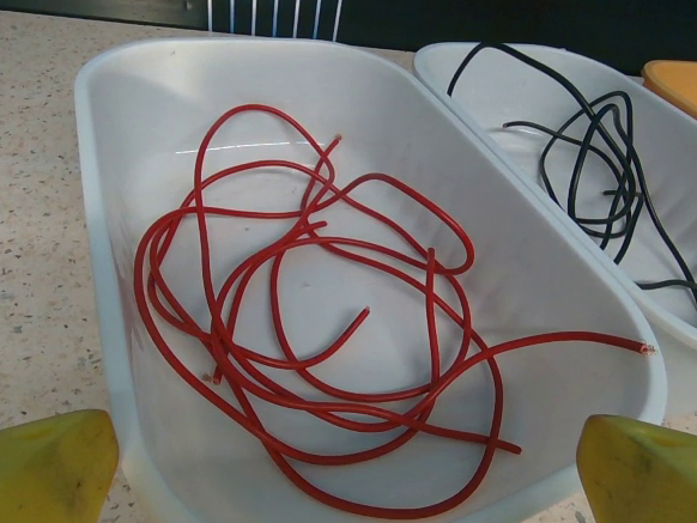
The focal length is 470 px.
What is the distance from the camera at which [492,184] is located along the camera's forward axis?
19.5cm

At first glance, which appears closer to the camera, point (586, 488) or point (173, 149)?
point (586, 488)

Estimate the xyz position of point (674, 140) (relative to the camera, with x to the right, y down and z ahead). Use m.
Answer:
(0.191, -0.071, 0.275)

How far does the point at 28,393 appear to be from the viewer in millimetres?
163

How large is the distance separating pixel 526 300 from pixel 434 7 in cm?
35.0

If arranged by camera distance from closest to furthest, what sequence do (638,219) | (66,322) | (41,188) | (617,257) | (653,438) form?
(653,438) < (66,322) < (41,188) < (617,257) < (638,219)

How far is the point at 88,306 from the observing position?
0.631 ft

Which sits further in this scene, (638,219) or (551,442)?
(638,219)

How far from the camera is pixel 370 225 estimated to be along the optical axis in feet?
0.82

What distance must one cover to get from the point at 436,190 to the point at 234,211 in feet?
0.34

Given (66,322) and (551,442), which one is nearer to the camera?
(551,442)

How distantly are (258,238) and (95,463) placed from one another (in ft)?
0.50

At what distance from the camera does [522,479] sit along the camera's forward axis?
6.30 inches

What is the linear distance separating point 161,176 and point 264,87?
0.07 metres

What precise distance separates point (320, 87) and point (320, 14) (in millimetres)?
206

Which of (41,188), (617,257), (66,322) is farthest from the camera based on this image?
(617,257)

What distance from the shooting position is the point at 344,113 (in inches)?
10.28

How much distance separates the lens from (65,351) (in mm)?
177

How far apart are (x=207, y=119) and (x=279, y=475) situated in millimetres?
175

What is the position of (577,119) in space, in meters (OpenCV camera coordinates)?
(0.160, -0.099, 0.327)

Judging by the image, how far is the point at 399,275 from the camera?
0.747 feet

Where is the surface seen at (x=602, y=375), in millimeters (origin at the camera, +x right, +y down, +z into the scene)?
(81, 36, 148)

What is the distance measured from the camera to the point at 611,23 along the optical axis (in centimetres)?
47.7
